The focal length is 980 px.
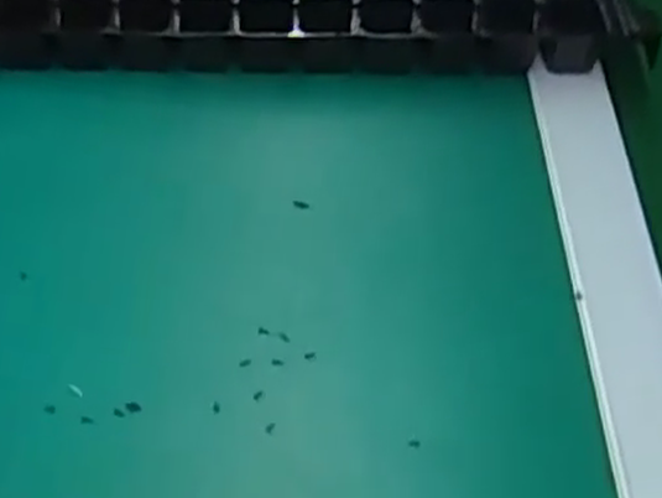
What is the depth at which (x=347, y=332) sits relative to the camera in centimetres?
42.9

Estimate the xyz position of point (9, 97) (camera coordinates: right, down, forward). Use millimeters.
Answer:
(-173, -82, 512)

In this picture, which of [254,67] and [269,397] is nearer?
[269,397]

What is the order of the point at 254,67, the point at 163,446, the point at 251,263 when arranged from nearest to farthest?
the point at 163,446
the point at 251,263
the point at 254,67

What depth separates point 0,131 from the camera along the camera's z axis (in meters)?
0.499

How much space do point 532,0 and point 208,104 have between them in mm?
183

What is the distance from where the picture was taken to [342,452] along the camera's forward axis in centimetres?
40.0

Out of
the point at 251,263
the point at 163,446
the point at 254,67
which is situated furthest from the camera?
the point at 254,67

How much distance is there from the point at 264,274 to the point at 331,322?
0.039 m

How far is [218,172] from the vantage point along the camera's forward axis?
1.608ft

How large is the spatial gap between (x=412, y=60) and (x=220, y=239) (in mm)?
149

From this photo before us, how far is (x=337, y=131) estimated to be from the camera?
19.92 inches

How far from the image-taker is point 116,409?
1.309 feet

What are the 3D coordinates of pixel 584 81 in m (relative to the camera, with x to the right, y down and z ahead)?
(0.135, -0.090, 0.540)

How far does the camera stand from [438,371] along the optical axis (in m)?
0.423

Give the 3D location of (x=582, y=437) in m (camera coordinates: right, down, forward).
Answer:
(0.102, 0.078, 0.412)

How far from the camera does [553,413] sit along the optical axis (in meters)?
0.416

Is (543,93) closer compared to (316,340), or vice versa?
(316,340)

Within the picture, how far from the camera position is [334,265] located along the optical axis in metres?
0.449

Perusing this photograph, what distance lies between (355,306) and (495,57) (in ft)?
0.564

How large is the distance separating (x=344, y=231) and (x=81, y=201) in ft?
0.430

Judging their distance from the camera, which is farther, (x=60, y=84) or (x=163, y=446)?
(x=60, y=84)

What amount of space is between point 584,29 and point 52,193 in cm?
28.6
